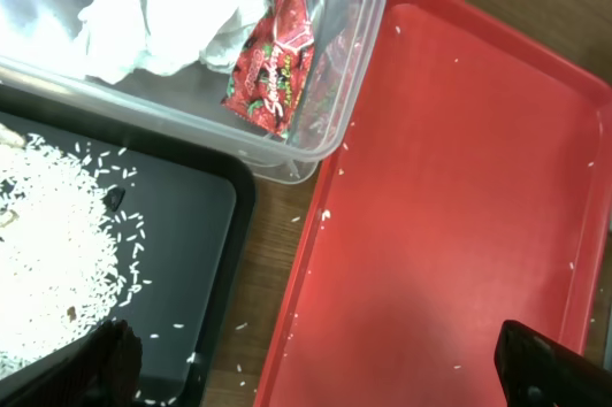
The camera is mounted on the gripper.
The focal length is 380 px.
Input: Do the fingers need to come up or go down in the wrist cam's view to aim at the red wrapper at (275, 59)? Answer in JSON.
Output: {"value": "up"}
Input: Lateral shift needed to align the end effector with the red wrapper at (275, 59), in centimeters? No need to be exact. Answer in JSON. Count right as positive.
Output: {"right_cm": -3}
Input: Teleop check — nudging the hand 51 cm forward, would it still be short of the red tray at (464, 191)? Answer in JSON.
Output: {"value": false}
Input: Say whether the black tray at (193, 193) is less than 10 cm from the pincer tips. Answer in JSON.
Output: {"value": false}
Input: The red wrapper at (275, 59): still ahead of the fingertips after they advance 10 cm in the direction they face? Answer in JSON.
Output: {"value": true}
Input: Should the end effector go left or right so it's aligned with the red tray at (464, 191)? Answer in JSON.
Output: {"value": "right"}
